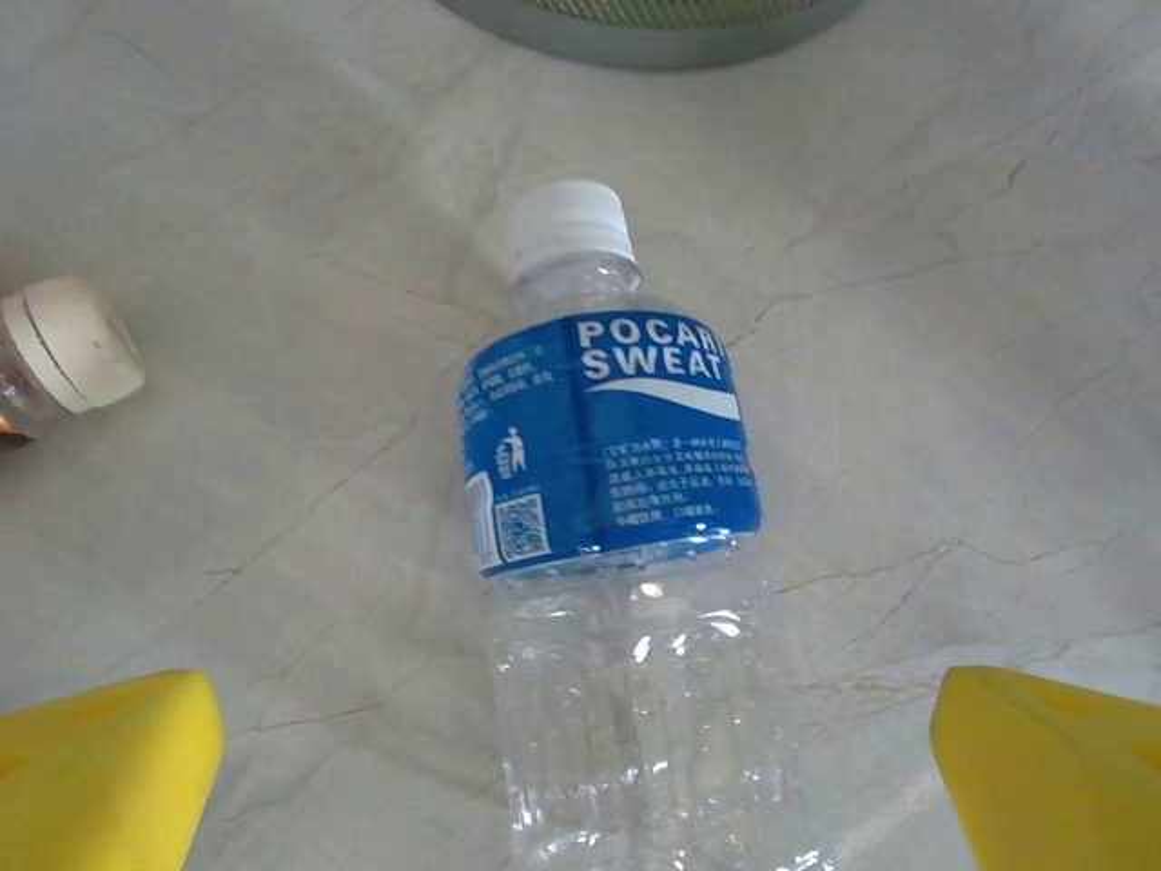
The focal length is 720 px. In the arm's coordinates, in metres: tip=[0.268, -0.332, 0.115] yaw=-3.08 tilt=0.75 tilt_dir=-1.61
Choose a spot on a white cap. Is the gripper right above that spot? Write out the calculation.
White cap: pixel (75, 345)
Spot straight below the gripper: (543, 680)
Offset right in the picture: about -0.112 m
Offset up in the picture: about 0.078 m
Picture right, in the arm's axes = (cos(yaw), sin(yaw)) = (cos(-3.08), sin(-3.08)) = (-0.998, -0.062)
Picture up, in the arm's axes = (-sin(yaw), cos(yaw)) = (0.062, -0.998)
Move = offset right * picture right + offset up * picture up = -0.112 * (-0.998, -0.062) + 0.078 * (0.062, -0.998) = (0.117, -0.071) m
New position = tip + move = (0.268, -0.332) + (0.117, -0.071) = (0.385, -0.403) m
Length of the move = sqrt(0.117^2 + (-0.071)^2) = 0.137 m
Lined up (within 0.02 m)? 0.137 >= 0.02, so no
